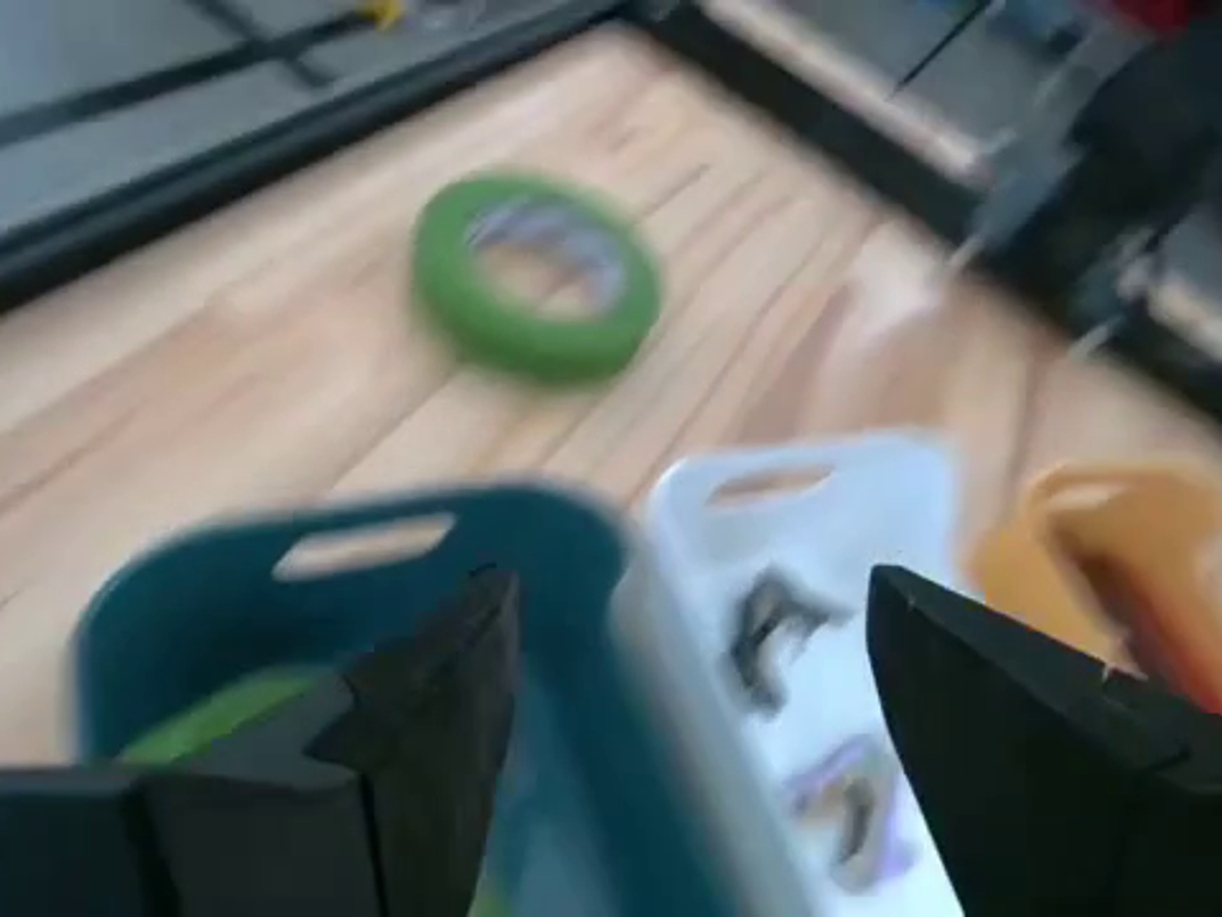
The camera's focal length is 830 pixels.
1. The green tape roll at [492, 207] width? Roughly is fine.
Around 12cm across.
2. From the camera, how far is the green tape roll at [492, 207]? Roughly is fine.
The camera is 40cm from the green tape roll at [492, 207].
